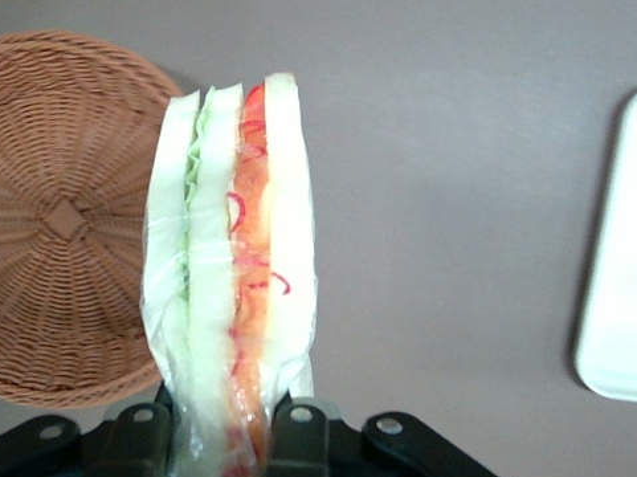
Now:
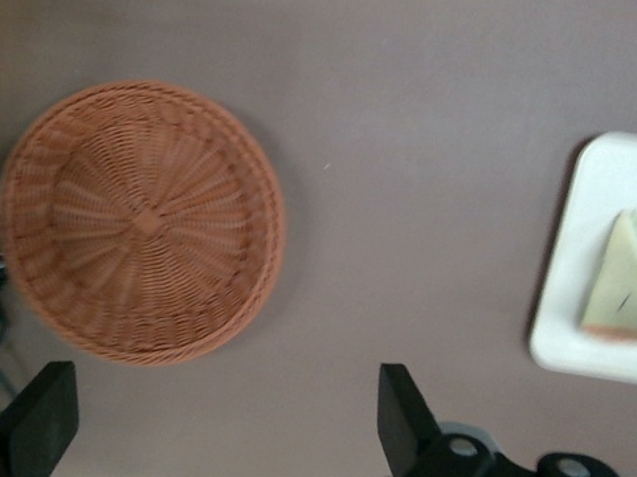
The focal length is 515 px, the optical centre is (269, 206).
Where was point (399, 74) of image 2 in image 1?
[381, 18]
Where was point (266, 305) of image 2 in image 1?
hidden
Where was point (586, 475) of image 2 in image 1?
on the gripper
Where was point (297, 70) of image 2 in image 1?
[250, 19]
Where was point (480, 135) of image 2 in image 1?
[490, 91]
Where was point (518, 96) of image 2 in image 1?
[537, 38]
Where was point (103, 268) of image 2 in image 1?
[14, 282]
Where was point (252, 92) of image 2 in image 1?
[194, 49]
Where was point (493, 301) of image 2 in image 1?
[521, 309]
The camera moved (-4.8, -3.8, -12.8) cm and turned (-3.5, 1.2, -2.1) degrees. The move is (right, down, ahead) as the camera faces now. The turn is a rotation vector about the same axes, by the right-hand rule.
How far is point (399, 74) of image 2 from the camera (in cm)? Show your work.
Match in image 1: (381, 18)
Lens distortion: small
With the camera's turn undone = (381, 18) rotated by (3.5, -1.2, 2.1) degrees = (380, -13)
Shift in y = -13 − 74 = -87 px
Pixels from centre = -13 − 206 = -219 px
Depth = (focal length × move down − pixels from centre × move ahead) / shift = (515 × (-3.8) − (-219) × (-12.8)) / (-87) = (-1957 − 2803.2) / (-87) = -4760.2 / (-87) = 54.7 cm
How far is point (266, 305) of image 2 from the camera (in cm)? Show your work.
Match in image 1: hidden, so can't triangulate
Depth by eye ≈ 58.6 cm
